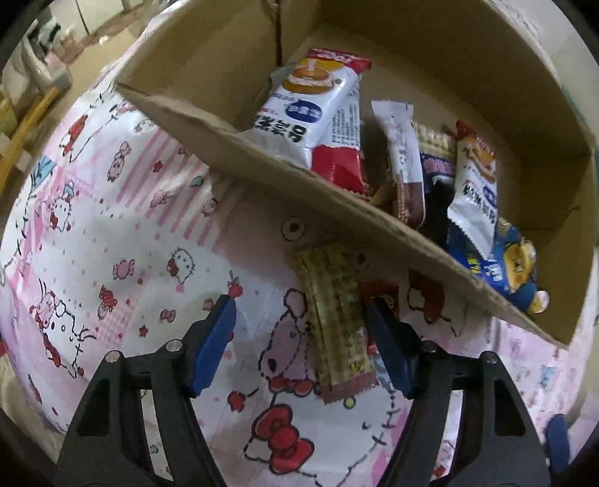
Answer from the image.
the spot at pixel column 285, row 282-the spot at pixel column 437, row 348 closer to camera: the spot at pixel column 437, row 348
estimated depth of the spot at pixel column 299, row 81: 10 cm
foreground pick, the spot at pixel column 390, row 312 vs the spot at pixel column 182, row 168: the spot at pixel column 390, row 312
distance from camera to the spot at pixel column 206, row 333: 8 cm
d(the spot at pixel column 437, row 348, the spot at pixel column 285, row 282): 8 cm
